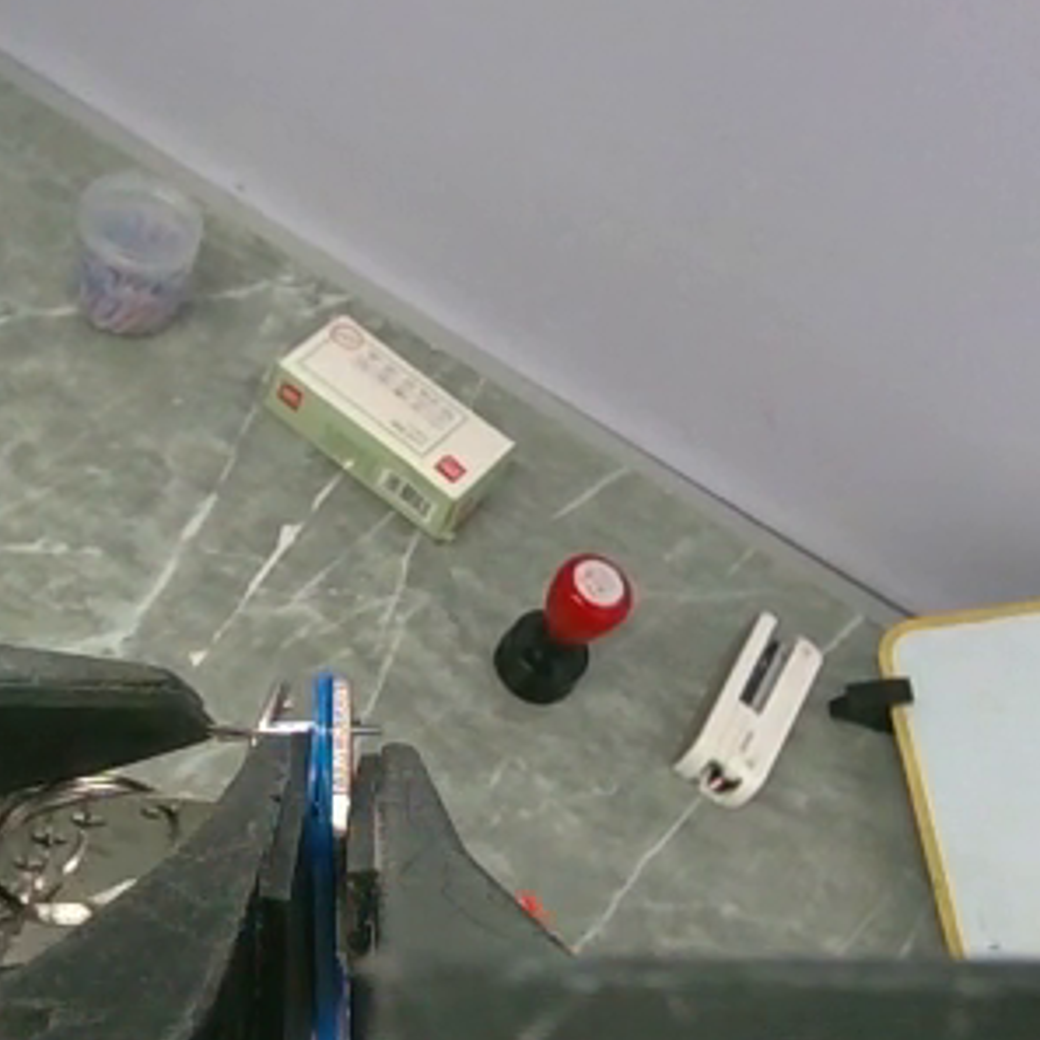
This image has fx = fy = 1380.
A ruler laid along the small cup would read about 7.7 centimeters.
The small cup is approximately 5.2 centimeters in width.
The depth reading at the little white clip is 64.6 centimeters.
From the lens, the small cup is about 66.0 centimeters away.
